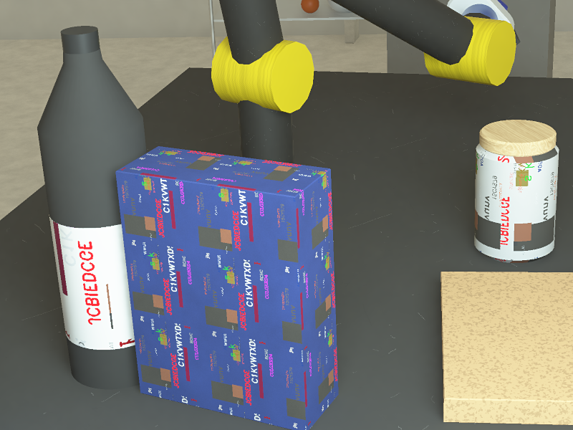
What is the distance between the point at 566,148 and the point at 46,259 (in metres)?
0.698

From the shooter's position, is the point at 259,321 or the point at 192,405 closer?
the point at 259,321

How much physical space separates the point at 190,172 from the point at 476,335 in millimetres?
304

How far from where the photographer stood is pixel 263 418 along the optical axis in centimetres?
93.8

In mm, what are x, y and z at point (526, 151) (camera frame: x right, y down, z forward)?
(242, -64, 1144)

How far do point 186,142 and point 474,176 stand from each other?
41.9cm

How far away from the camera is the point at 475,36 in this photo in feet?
4.432

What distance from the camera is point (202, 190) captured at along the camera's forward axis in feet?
2.882

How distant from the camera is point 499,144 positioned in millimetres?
1150

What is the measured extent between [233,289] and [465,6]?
758 millimetres

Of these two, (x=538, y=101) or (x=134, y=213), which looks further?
(x=538, y=101)

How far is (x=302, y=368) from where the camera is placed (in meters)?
0.899

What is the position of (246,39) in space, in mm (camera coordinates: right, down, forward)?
(-42, -187, 1214)

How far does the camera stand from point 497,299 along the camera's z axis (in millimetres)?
1072

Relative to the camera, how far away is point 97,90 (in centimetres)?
91.7

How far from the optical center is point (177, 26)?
476.6cm

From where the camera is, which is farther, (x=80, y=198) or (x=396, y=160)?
(x=396, y=160)
